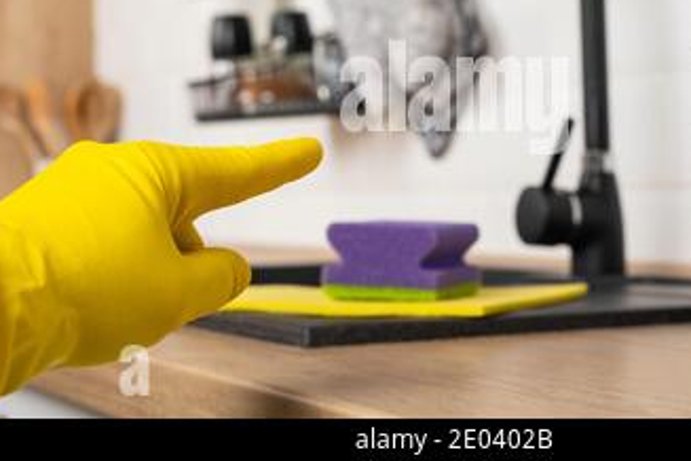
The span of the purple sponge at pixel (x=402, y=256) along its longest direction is 0.1 meters.
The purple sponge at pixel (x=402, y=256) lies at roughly 1.5 meters from the camera.
